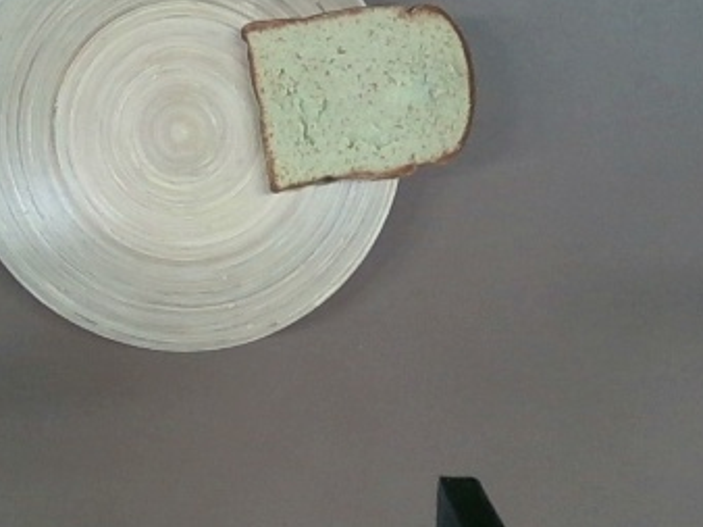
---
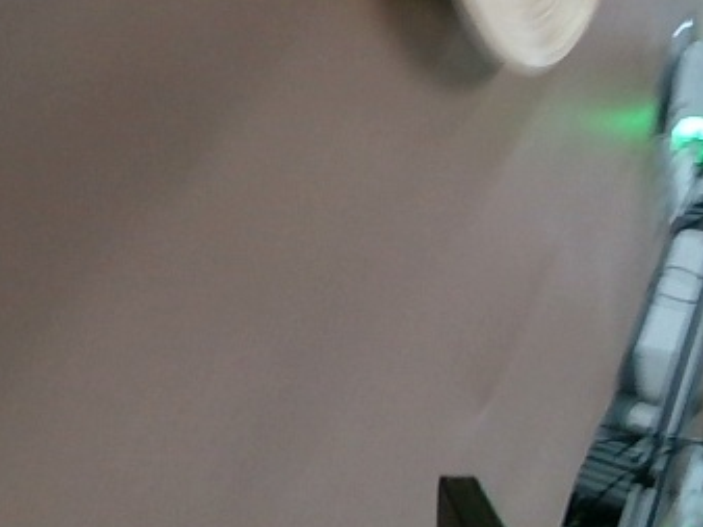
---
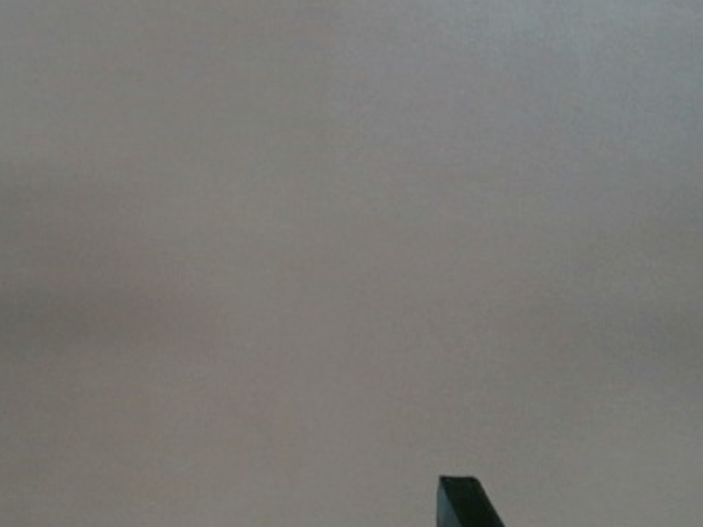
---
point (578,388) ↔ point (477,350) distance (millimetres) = 82
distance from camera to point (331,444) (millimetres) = 613
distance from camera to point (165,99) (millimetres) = 533
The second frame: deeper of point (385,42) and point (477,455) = point (477,455)
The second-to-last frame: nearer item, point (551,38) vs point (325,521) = point (325,521)
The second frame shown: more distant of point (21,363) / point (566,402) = point (566,402)
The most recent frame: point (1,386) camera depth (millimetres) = 571
